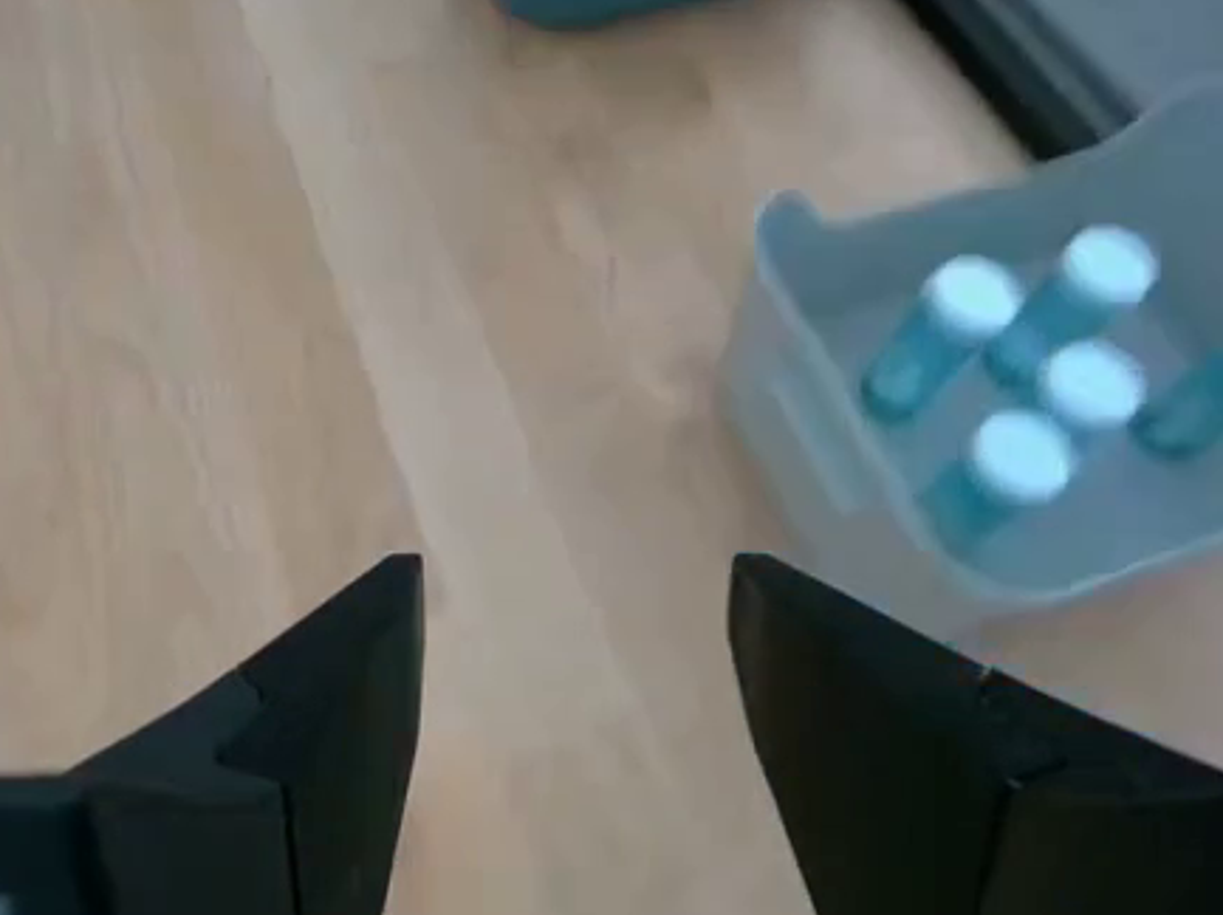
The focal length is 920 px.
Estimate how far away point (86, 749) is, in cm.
27.4
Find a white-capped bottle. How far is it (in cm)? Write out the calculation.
Position in the image: (1108, 269)
Edge pixels: (997, 378), (1140, 234)
Size in pixels = √((1140 - 997)² + (378 - 234)²) = 203 px
Real size ≈ 6.6 cm
Depth = focal length · real size / size in pixels = 920 · 6.6 / 203 = 29.9 cm
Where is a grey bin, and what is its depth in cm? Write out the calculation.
Position in the image: (1221, 176)
Edge pixels: (1025, 180), (1131, 575)
Size in pixels = √((1131 - 1025)² + (575 - 180)²) = 409 px
Real size ≈ 14.1 cm
Depth = focal length · real size / size in pixels = 920 · 14.1 / 409 = 31.7 cm
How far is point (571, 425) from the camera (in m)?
0.328
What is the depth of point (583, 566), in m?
0.303
